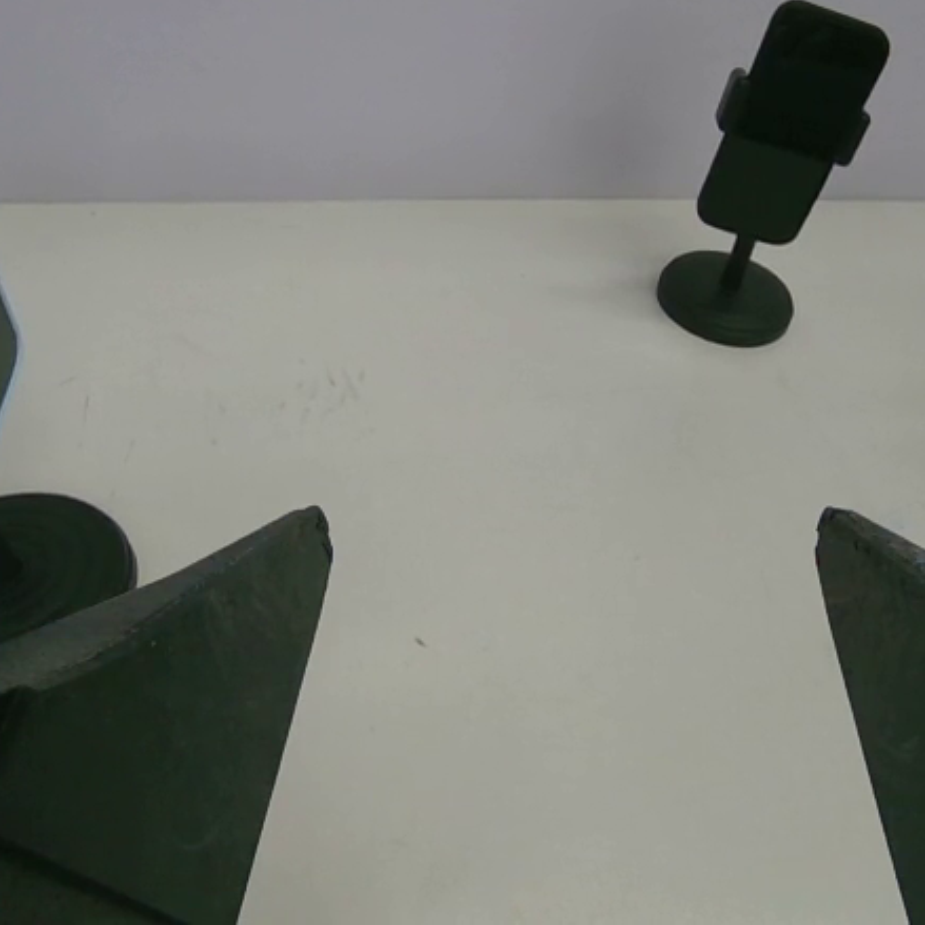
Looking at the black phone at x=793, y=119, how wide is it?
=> roughly 8.8 centimeters
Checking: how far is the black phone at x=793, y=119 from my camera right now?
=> The camera is 52.0 centimeters from the black phone at x=793, y=119.
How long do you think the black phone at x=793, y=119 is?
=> About 15.2 centimeters, I think.
